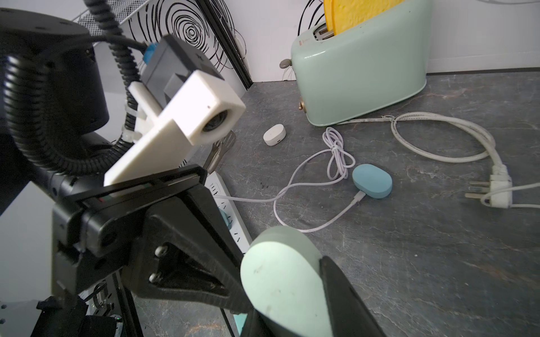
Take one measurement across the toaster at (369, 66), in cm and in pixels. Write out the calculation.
Real size: about 14.6 cm
Endpoints: (357, 25), (381, 107)
Size in pixels = sqrt((381 - 357)^2 + (107 - 25)^2) = 85 px
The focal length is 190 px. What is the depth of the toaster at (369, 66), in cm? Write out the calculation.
Depth = focal length * real size / size in pixels = 190 * 14.6 / 85 = 32.6 cm
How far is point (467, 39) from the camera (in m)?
0.343
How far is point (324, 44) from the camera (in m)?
0.335
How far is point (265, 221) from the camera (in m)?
0.342
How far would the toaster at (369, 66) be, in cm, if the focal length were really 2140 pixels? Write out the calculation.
Depth = focal length * real size / size in pixels = 2140 * 14.6 / 85 = 367.6 cm
